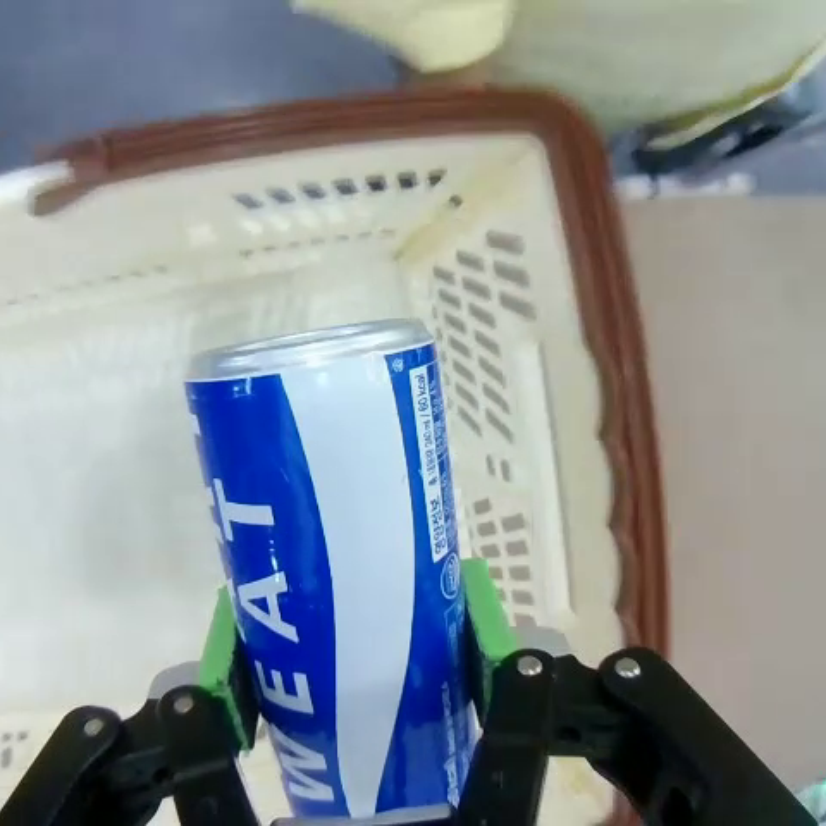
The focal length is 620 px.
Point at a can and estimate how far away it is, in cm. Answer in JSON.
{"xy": [320, 425], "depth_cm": 10.5}
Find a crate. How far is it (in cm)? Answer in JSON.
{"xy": [2, 551], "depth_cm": 31.9}
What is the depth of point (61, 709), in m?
0.33
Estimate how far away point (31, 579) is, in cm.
32.3
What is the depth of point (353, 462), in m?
0.11
